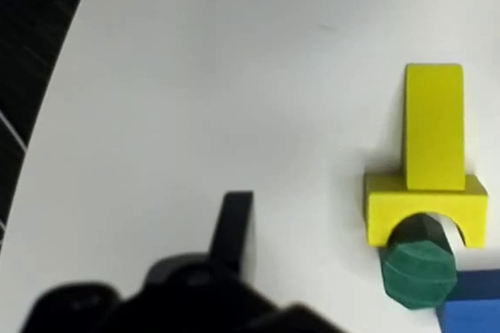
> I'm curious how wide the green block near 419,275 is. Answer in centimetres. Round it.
4
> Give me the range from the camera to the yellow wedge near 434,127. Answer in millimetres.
335
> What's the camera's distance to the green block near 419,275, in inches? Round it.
13
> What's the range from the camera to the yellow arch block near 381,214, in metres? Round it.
0.33
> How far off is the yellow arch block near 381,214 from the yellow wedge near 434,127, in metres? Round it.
0.05
